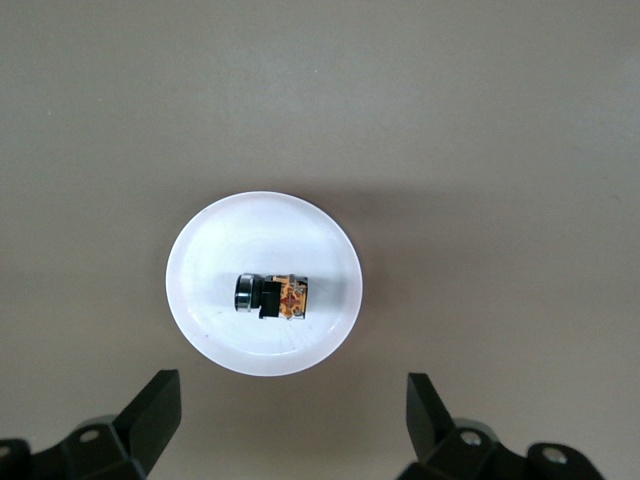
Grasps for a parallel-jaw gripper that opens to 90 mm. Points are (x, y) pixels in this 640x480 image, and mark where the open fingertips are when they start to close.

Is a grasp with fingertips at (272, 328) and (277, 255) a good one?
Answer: Yes

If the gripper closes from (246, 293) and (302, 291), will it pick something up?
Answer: No

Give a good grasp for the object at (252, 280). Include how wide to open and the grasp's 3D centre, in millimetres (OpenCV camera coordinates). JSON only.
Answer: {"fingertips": [[271, 319], [274, 264]], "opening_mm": 57, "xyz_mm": [-48, 49, 376]}

